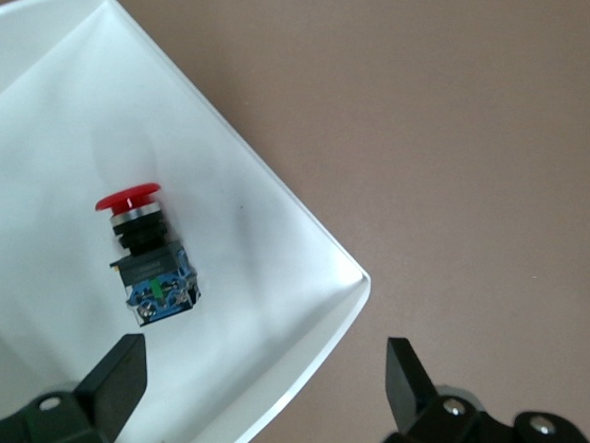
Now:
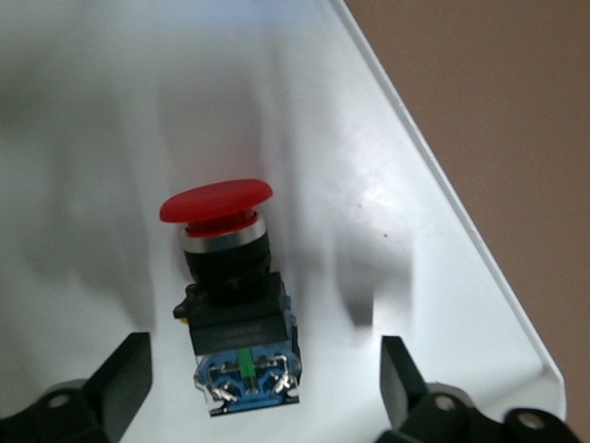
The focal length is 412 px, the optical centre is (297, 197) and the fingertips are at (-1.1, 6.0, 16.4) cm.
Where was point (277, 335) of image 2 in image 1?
[170, 266]
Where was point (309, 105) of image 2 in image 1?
[181, 137]
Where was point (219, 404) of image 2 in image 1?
[143, 320]
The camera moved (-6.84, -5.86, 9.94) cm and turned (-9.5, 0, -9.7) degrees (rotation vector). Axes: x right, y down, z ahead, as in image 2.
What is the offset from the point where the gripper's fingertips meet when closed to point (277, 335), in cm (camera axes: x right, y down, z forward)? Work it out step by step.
In image 1: (170, 266)
Lens distortion: small
With the camera's turn undone = (170, 266) rotated by (9.5, 0, 9.7) degrees = (167, 175)
Parallax in y = 175 - 335 = -160 px
Pixels from centre = 175 - 197 = -22 px
Depth = (focal length * move down - pixels from centre * move ahead) / parallax = (412 * (-5.86) - (-22) * 9.94) / (-160) = (-2414.32 - (-218.68)) / (-160) = -2195.64 / (-160) = 13.7 cm
Right of the camera = (x - centre x) * depth / focal length = (277 - 297) * 13.7 / 412 = -0.7 cm
Down from the camera = (y - centre y) * depth / focal length = (335 - 197) * 13.7 / 412 = 4.6 cm
Offset = (right, down, depth) - fingertips = (-0.7, 4.6, 13.7) - (-1.1, 6.0, 16.4) = (0.4, -1.4, -2.7) cm
Would the fingertips close on that exact spot? maybe
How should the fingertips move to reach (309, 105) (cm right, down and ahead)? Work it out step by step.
In image 1: (181, 137)
Lens distortion: small
With the camera's turn undone = (181, 137) rotated by (9.5, 0, 9.7) degrees = (194, 45)
Parallax in x = 194 - 309 = -115 px
Pixels from centre = 194 - 297 = -103 px
Depth = (focal length * move right - pixels from centre * move ahead) / parallax = (412 * (-6.84) - (-103) * 9.94) / (-115) = (-2818.08 - (-1023.82)) / (-115) = -1794.26 / (-115) = 15.6 cm
Right of the camera = (x - centre x) * depth / focal length = (309 - 297) * 15.6 / 412 = 0.5 cm
Down from the camera = (y - centre y) * depth / focal length = (105 - 197) * 15.6 / 412 = -3.5 cm
Offset = (right, down, depth) - fingertips = (0.5, -3.5, 15.6) - (-1.1, 6.0, 16.4) = (1.6, -9.5, -0.8) cm
Would the fingertips close on that exact spot? no
